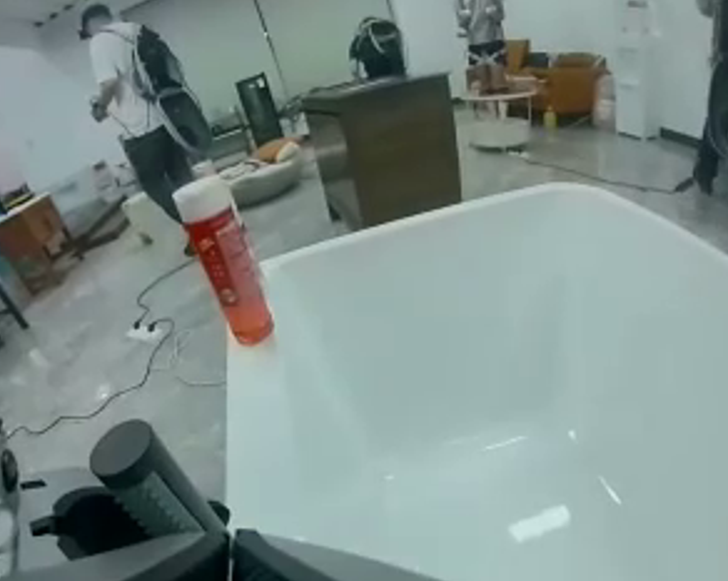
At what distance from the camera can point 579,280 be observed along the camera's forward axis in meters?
0.783

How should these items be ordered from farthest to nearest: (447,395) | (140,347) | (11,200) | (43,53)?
1. (11,200)
2. (43,53)
3. (140,347)
4. (447,395)

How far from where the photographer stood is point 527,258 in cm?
79.6

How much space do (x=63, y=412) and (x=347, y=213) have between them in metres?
1.650

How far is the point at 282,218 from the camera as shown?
105.64 inches

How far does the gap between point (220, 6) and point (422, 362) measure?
555.6cm

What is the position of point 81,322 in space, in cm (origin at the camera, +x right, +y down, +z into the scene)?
(-173.8, 15.6, 189.5)

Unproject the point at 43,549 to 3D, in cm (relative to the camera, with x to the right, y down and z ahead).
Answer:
(-11.6, 9.9, 8.6)

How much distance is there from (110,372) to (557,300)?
1.689 m

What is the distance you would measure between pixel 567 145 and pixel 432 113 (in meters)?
2.142

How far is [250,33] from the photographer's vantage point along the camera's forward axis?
4.542 m

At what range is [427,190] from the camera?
5.641 feet

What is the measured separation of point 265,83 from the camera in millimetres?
4403

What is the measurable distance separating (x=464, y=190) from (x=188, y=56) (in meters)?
4.244

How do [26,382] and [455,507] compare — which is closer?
[455,507]

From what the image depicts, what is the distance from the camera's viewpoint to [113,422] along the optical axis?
114.4 cm

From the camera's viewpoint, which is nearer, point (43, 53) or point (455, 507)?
point (455, 507)

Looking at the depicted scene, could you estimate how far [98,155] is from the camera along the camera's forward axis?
14.452 feet

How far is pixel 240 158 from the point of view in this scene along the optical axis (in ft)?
16.327

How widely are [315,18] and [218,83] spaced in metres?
1.584

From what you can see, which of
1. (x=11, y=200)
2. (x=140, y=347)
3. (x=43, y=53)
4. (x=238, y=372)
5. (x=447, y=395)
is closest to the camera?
(x=238, y=372)

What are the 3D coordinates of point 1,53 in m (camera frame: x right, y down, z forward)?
(-4.599, -3.660, 3.310)
